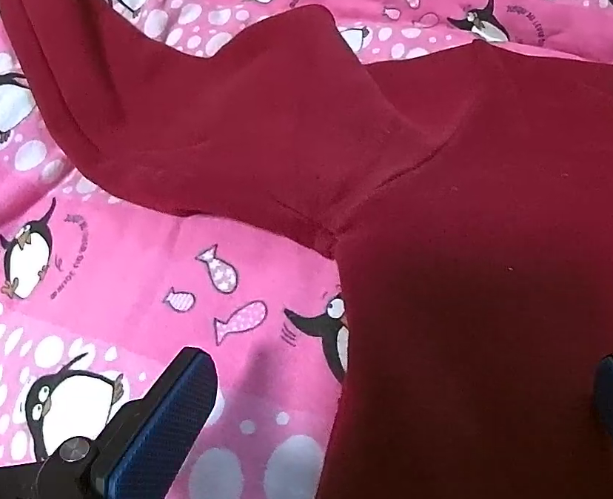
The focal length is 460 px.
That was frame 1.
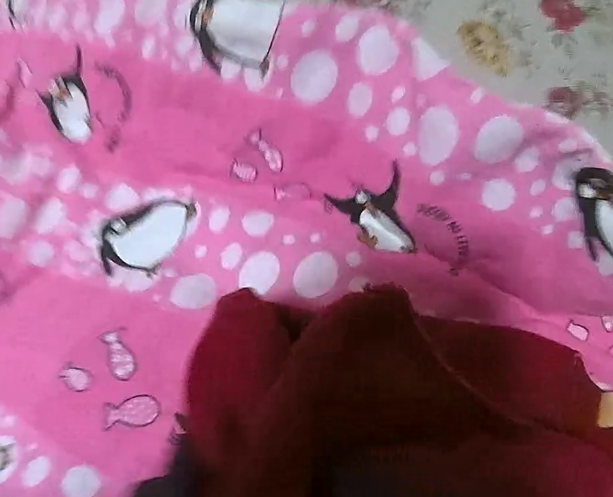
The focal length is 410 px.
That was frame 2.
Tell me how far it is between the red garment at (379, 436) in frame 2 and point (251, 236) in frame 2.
approx. 4.2 inches

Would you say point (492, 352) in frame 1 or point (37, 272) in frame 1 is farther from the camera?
point (37, 272) in frame 1

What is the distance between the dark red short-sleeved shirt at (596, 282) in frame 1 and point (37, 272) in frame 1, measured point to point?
approx. 9.7 inches

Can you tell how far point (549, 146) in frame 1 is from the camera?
approx. 7.3 inches

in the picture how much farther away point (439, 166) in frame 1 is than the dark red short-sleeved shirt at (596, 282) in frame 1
approx. 1.5 inches

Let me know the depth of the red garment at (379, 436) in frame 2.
approx. 4.0 inches

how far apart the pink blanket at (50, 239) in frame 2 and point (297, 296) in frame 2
approx. 5.2 inches

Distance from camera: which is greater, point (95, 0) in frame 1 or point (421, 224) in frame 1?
point (95, 0) in frame 1

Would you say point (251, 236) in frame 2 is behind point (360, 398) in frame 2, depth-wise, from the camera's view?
yes

